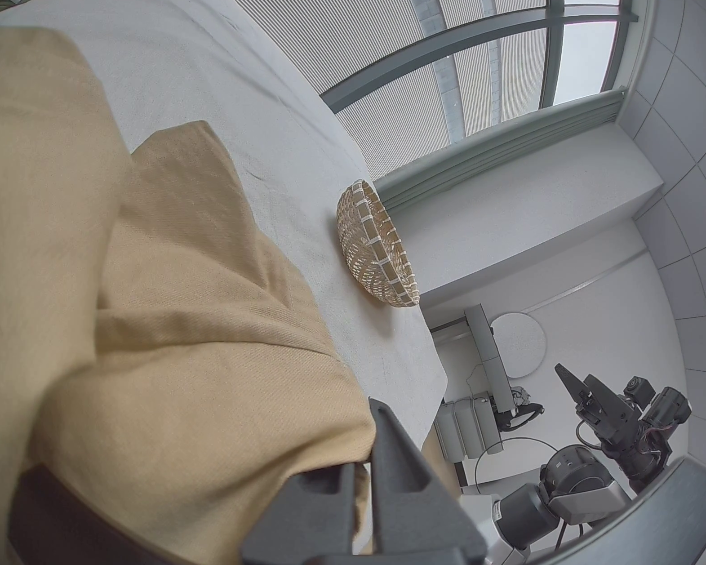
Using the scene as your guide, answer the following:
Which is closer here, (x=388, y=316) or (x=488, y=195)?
(x=388, y=316)

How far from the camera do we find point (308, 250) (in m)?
0.313

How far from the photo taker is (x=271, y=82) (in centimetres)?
42.9

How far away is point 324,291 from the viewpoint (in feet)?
1.009

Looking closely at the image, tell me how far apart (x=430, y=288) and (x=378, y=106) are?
4.283 feet

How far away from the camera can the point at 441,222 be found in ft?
5.880

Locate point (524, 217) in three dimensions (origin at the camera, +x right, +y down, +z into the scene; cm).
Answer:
(133.5, -50.5, 151.7)

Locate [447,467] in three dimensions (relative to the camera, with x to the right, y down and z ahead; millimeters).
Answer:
(877, 1738, 1721)

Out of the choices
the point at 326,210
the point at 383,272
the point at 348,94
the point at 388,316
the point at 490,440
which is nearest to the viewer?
the point at 383,272

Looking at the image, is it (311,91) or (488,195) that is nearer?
(311,91)

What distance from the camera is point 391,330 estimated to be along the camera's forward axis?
18.96 inches

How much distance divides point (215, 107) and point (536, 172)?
2260 millimetres

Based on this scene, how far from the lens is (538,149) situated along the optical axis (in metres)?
1.509

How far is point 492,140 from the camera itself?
1.388 meters

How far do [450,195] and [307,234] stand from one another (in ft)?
6.054

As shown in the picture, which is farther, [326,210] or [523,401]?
[523,401]

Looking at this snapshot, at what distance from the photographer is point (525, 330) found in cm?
193.9

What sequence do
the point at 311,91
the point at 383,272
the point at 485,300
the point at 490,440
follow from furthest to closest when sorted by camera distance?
the point at 485,300 > the point at 490,440 > the point at 311,91 > the point at 383,272

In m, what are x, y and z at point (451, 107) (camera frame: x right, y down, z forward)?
(0.634, -1.137, 1.214)

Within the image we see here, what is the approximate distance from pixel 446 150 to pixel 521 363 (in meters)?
2.056

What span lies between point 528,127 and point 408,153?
38.58 inches

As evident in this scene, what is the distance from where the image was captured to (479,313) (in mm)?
1907

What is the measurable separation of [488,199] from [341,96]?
53.35 inches
